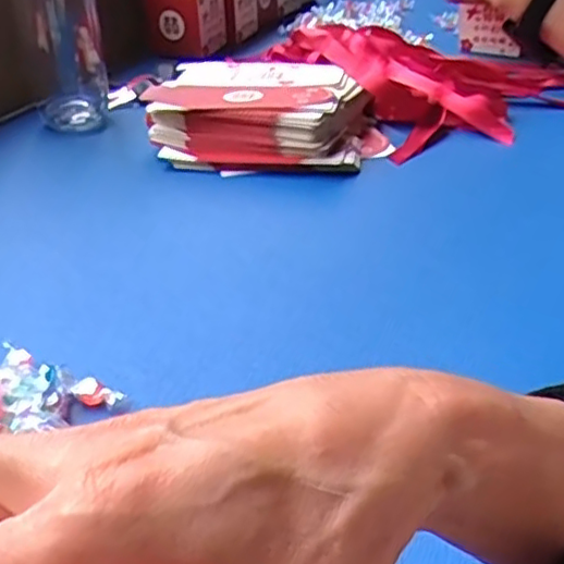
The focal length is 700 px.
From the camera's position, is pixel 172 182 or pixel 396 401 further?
pixel 172 182

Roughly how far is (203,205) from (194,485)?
0.436 m

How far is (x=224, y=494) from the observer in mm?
144

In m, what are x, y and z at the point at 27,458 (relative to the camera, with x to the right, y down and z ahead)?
(-0.060, 0.042, 0.166)

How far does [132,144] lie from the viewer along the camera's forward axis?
2.200 feet

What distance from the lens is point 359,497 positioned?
150mm

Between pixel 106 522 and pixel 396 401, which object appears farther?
pixel 396 401

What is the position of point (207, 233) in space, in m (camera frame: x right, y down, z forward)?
(-0.057, -0.037, 0.530)

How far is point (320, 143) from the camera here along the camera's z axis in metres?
0.598

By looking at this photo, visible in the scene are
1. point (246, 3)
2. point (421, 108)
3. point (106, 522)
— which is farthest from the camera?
point (246, 3)

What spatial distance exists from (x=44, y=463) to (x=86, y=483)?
0.081 ft

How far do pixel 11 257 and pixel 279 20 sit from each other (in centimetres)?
76.0

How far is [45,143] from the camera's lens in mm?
699

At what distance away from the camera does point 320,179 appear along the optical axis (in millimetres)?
619

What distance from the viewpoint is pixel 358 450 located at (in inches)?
6.14

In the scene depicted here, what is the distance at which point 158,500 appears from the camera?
5.57 inches

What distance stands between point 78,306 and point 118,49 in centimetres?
79.8

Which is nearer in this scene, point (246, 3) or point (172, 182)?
point (172, 182)

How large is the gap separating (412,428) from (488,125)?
0.568m

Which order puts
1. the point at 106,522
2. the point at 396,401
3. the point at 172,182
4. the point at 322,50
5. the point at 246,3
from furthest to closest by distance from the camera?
the point at 246,3
the point at 322,50
the point at 172,182
the point at 396,401
the point at 106,522

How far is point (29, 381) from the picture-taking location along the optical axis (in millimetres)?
350

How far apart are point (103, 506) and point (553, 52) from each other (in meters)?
0.808

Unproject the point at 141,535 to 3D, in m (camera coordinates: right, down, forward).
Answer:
(-0.028, 0.050, 0.139)
